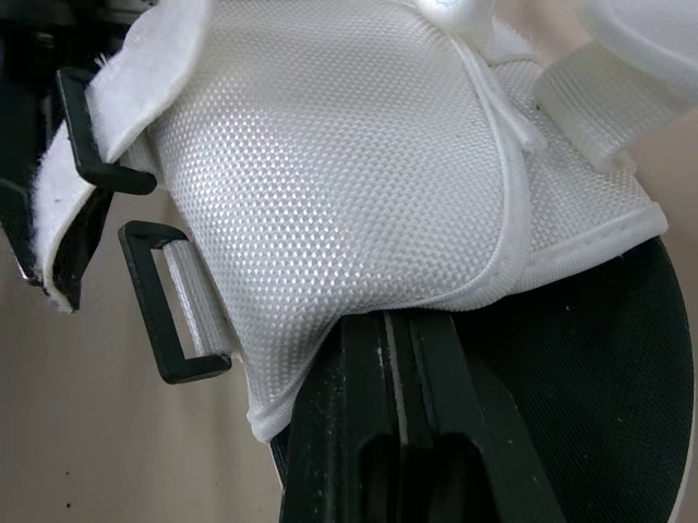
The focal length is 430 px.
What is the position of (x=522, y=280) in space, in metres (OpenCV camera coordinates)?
(0.033, 0.004, 0.082)

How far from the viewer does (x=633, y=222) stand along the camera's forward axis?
9.1 centimetres

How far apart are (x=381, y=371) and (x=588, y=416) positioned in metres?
0.053

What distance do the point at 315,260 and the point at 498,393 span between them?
0.114ft

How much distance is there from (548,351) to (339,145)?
0.062 meters

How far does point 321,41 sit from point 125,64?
41 mm

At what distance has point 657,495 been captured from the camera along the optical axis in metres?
0.079

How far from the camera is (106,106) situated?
0.294 ft

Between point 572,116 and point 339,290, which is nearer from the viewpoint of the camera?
point 339,290

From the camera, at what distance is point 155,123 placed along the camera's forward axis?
0.092 m

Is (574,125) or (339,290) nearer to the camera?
(339,290)

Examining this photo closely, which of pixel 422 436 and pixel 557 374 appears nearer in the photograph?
pixel 422 436

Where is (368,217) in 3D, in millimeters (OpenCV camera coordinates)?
(3, -7, 71)

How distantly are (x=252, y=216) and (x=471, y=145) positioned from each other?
0.046m

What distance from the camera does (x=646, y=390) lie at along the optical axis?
8.7 centimetres

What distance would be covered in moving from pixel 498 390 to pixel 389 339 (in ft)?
0.060

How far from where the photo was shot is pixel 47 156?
9.8 cm

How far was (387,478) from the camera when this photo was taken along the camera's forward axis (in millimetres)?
57

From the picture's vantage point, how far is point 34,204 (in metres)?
0.099

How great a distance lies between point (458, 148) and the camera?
8.5 centimetres

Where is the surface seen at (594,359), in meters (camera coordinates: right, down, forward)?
(0.052, 0.021, 0.091)
